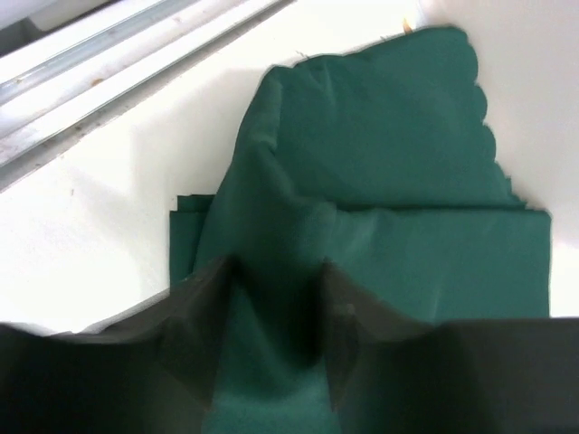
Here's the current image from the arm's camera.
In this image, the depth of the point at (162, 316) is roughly 8 centimeters.
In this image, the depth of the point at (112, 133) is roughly 18 centimeters.
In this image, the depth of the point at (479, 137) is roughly 29 centimeters.
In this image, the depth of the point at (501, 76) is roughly 29 centimeters.
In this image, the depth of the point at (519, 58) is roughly 27 centimeters.
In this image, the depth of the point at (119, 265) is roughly 18 centimeters.
